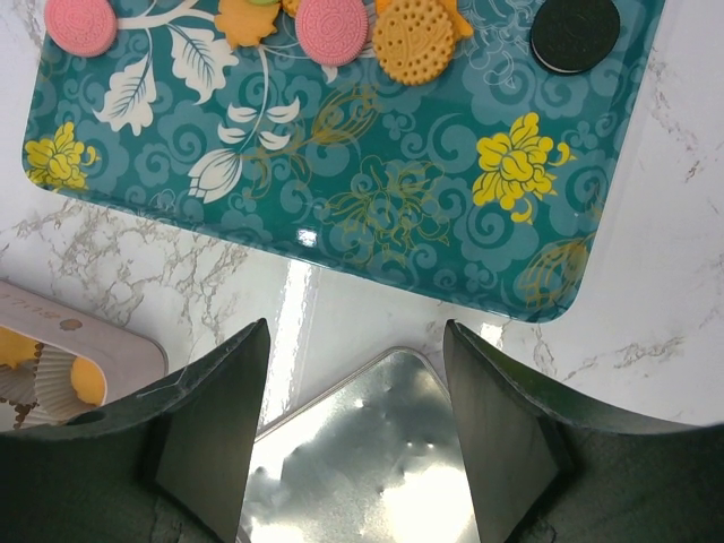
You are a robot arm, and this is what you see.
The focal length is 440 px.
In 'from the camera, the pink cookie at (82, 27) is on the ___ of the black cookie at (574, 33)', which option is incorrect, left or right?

Right.

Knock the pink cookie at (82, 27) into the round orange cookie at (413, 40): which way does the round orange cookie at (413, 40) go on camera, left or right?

Right.

